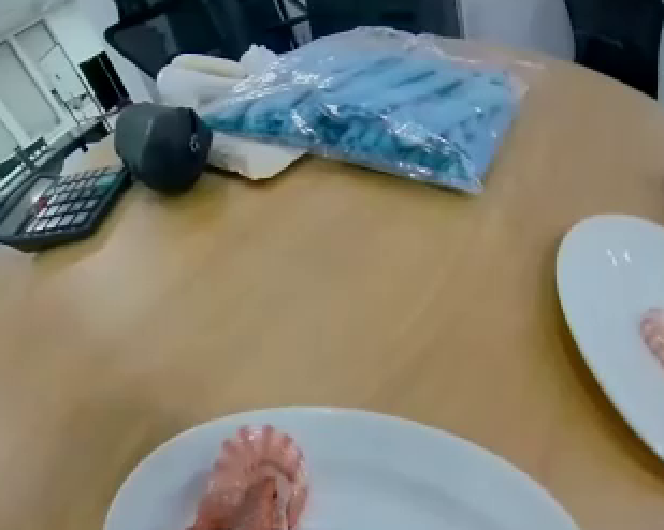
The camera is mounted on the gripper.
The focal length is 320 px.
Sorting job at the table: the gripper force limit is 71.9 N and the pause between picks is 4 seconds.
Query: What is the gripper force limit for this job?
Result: 71.9 N
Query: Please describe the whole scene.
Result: A light wooden table holds two white plates, each with a pinkish piece of what looks like seafood on it. Farther back are a calculator, a dark rounded object and a clear bag with blue contents. Dark chairs stand behind the table in what looks like an office.
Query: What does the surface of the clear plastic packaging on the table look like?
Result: Shiny and wrinkled
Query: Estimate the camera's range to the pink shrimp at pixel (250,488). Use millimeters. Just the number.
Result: 95
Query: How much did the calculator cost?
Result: Can't tell from the photo
